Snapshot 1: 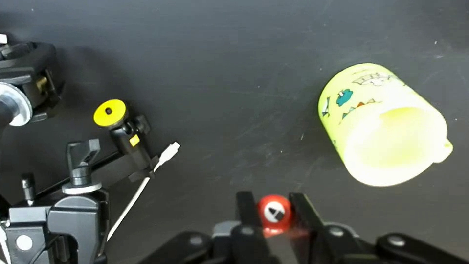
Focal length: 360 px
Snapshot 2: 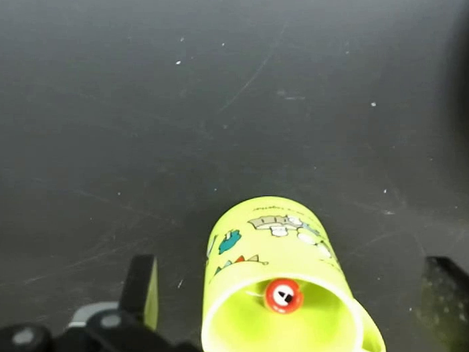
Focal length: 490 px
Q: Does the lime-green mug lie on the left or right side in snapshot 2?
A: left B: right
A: B
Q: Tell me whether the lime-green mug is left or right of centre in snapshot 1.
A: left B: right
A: B
